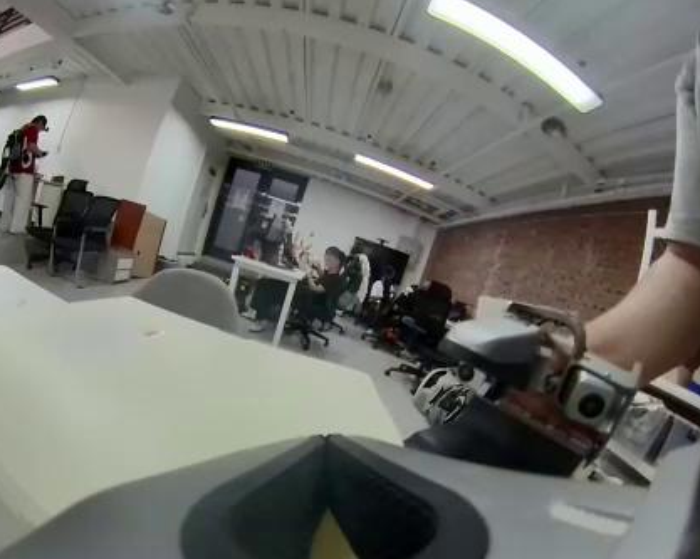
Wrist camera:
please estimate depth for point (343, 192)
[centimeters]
It's 494.6 centimeters away.
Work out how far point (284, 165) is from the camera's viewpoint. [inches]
That's 184.6 inches.
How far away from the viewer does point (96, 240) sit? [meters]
About 1.951 meters from the camera.
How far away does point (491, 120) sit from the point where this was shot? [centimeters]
Around 233.1 centimeters.
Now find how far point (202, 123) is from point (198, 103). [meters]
About 0.372 meters, straight-line.
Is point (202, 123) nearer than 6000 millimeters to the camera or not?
Yes.
